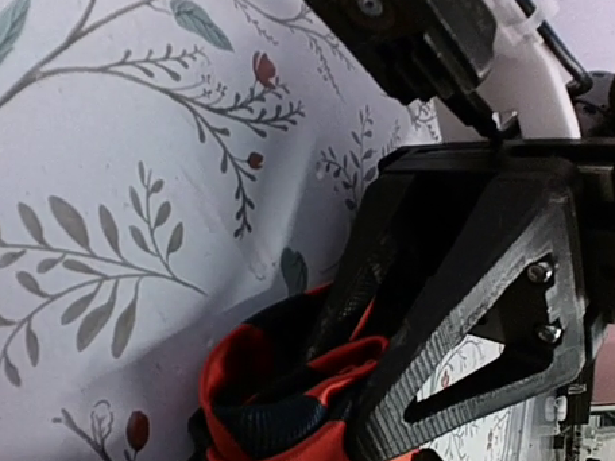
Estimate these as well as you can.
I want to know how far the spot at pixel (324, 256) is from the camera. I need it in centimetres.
About 14.7 centimetres.
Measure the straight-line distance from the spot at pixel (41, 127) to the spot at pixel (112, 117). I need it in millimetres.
Best guess: 17 millimetres.
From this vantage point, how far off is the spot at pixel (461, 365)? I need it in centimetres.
The depth is 24.3 centimetres.
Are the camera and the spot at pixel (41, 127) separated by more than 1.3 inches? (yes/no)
Yes.
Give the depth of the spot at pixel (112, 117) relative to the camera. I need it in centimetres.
The spot at pixel (112, 117) sits about 8.7 centimetres away.
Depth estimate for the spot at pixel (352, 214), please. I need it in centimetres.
About 16.5 centimetres from the camera.
